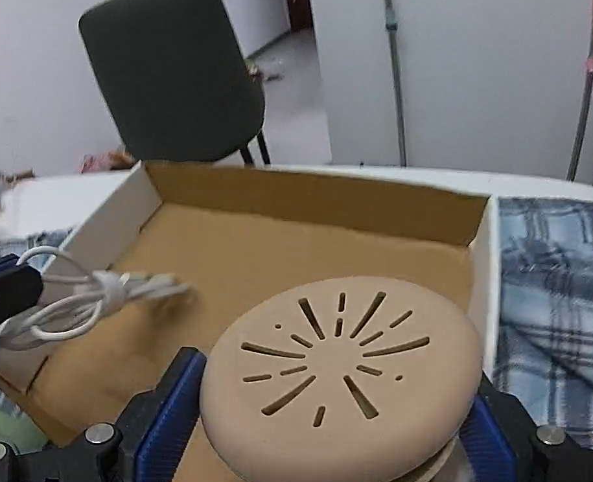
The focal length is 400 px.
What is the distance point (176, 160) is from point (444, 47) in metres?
0.850

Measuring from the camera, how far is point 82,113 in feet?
5.758

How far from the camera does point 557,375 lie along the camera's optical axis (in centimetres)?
15.7

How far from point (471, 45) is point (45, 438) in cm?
125.1

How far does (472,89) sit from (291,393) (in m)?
1.233

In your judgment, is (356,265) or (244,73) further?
(244,73)

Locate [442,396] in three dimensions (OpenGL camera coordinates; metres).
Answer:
(0.034, -0.036, -0.084)

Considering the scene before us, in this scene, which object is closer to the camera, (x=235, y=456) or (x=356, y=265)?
(x=235, y=456)

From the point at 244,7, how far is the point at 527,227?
3.380 metres

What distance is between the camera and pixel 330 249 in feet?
0.769

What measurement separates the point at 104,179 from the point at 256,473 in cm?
38.7

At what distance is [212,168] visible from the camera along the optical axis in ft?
0.830

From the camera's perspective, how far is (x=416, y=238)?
225mm

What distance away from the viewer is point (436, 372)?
89 mm

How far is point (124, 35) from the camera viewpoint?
77.7cm

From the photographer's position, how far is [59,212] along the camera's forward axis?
1.170 ft

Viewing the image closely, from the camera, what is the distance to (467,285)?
199 mm

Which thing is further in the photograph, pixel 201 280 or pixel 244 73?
pixel 244 73

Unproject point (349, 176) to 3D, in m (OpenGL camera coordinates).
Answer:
(0.029, 0.036, -0.216)

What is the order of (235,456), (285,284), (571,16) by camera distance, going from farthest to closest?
(571,16), (285,284), (235,456)

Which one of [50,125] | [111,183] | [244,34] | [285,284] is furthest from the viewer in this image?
[244,34]

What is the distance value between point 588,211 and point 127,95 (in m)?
0.992

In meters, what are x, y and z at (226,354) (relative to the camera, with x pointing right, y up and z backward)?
(-0.021, -0.034, -0.114)
